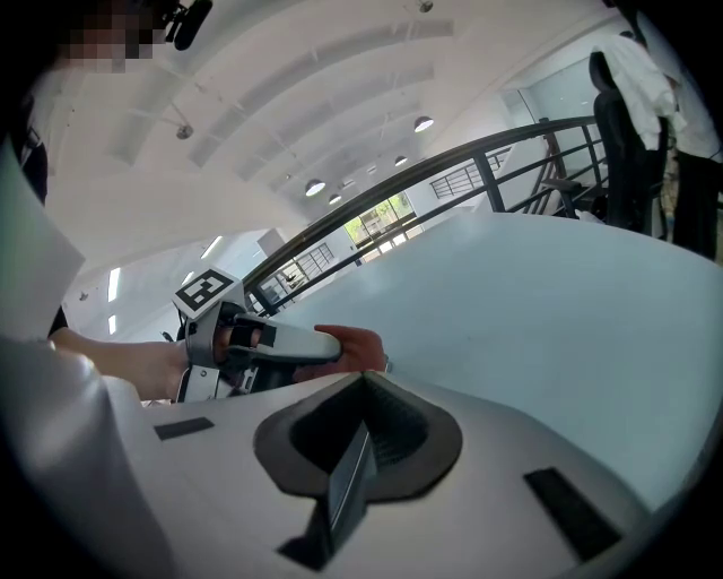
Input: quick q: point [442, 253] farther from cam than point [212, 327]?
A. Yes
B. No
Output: A. Yes
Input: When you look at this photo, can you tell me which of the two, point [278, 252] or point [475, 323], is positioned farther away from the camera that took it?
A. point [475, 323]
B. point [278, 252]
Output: B. point [278, 252]
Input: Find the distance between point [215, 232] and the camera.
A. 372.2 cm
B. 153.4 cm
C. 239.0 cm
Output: C. 239.0 cm
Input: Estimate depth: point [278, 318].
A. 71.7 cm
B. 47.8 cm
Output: A. 71.7 cm
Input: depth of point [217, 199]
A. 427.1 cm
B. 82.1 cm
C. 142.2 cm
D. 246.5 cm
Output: D. 246.5 cm
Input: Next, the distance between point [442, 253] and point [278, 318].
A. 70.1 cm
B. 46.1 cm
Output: A. 70.1 cm
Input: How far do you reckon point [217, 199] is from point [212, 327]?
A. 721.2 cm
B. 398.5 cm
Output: B. 398.5 cm
